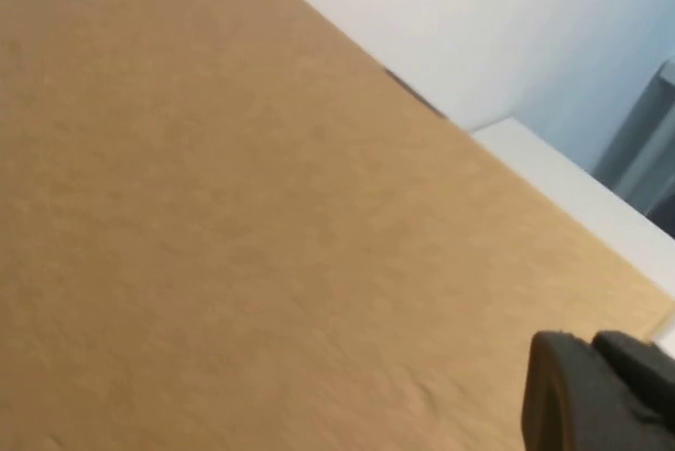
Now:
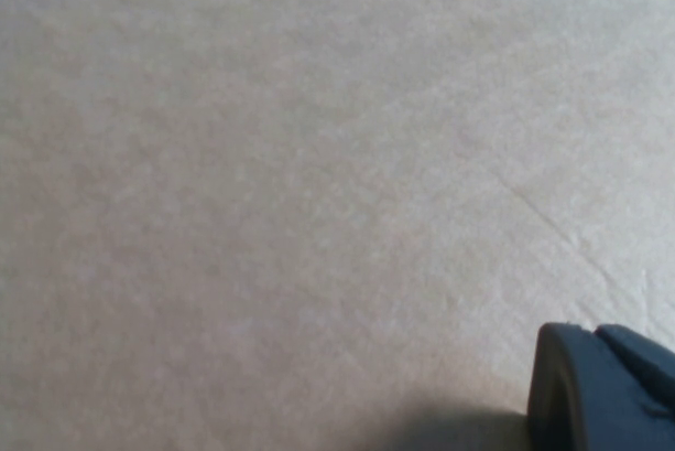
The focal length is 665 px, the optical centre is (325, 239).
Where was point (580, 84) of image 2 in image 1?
[353, 234]
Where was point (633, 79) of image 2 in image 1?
[392, 230]
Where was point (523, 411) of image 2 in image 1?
on the gripper
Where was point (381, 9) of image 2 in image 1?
[226, 188]
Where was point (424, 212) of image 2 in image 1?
[224, 316]
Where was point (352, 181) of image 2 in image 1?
[181, 297]
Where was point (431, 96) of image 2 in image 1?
[246, 244]
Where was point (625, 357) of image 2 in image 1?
on the gripper
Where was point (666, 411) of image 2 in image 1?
on the gripper
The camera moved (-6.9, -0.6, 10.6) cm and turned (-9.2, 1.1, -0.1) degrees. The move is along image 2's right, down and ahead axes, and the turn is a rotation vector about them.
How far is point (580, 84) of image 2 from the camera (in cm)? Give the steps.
Match in image 1: (353, 234)
Lens distortion: small
Without the rotation = (353, 234) rotated by (9.2, -1.1, 0.1) degrees = (341, 126)
Disparity in x = 341 - 580 = -239 px
Pixels from centre = 341 - 325 = 16 px
Depth = (focal length * move right - pixels from centre * move ahead) / disparity = (665 * (-6.9) - 16 * 10.6) / (-239) = (-4588.5 - 169.6) / (-239) = -4758.1 / (-239) = 19.9 cm
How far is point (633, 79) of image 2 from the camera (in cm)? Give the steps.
Match in image 1: (392, 230)
Lens distortion: small
Without the rotation = (392, 230) rotated by (9.2, -1.1, 0.1) degrees = (380, 122)
Disparity in x = 380 - 633 = -253 px
Pixels from centre = 380 - 325 = 55 px
Depth = (focal length * move right - pixels from centre * move ahead) / disparity = (665 * (-6.9) - 55 * 10.6) / (-253) = (-4588.5 - 583) / (-253) = -5171.5 / (-253) = 20.4 cm
